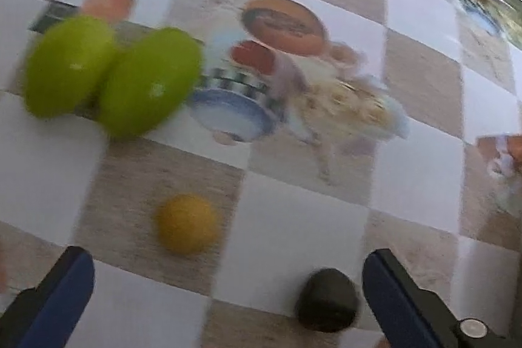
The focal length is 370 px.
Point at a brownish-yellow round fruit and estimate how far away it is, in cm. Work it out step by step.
Position in the image: (187, 221)
Edge pixels: (157, 229), (218, 219)
Span in pixels = sqrt((218 - 157)**2 + (229 - 219)**2) = 62 px
True span ~ 2.5 cm
Distance from the camera = focal length * true span / span in pixels = 370 * 2.5 / 62 = 14.9 cm
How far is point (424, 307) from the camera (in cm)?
7.6
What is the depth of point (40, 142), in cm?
16.6
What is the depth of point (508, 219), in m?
0.194
